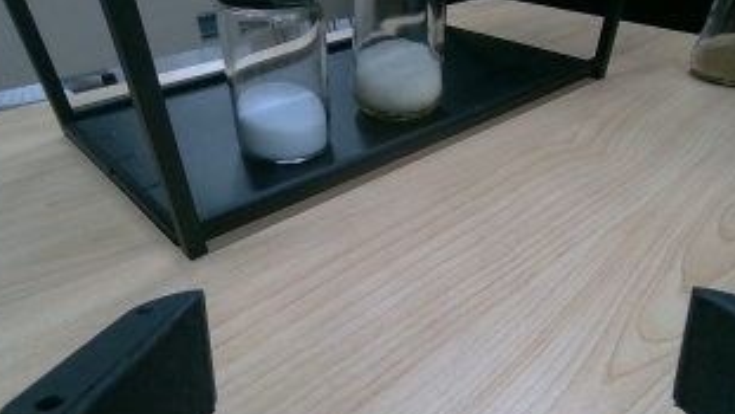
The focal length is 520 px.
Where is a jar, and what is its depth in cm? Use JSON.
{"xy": [272, 31], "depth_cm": 25.8}
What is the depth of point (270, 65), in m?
0.269
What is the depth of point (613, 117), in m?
0.392
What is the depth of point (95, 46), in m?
1.384
